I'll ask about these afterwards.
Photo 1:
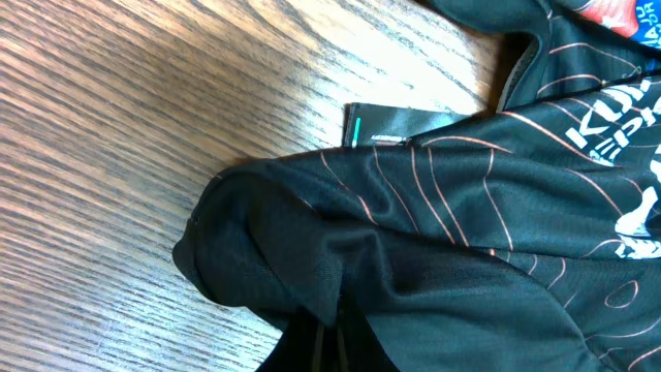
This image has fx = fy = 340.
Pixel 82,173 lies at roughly 9.8 centimeters from the camera.
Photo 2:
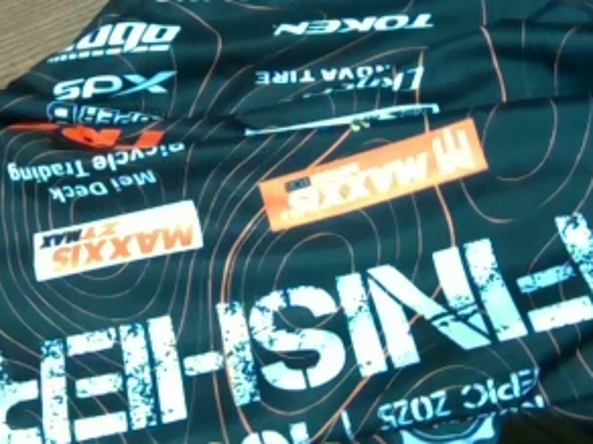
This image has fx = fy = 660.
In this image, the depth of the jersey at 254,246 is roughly 31.8 centimeters.
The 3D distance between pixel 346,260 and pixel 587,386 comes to 11.3 centimeters.
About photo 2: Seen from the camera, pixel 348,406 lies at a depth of 30.2 centimeters.
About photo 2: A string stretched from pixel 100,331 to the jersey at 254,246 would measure 8.6 centimeters.
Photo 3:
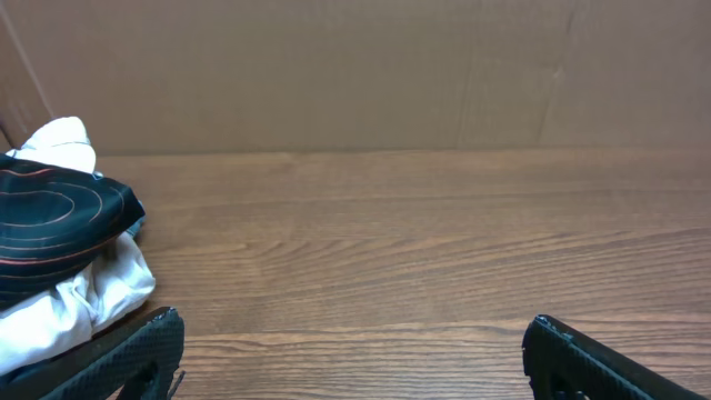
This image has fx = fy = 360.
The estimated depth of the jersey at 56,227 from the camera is 23.6 centimeters.
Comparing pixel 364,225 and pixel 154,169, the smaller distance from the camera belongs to pixel 364,225.
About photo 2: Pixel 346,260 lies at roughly 31.6 centimeters from the camera.
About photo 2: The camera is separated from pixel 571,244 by 31.3 centimeters.
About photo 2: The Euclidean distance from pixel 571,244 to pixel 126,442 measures 21.8 centimeters.
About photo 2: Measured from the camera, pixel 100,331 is 31.4 centimeters away.
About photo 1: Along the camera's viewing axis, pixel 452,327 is 11.6 centimeters out.
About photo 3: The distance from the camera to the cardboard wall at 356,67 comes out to 55.4 centimeters.
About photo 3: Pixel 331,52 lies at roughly 54.0 centimeters from the camera.
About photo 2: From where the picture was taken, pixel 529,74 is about 33.4 centimeters away.
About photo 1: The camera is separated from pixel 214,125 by 10.2 centimeters.
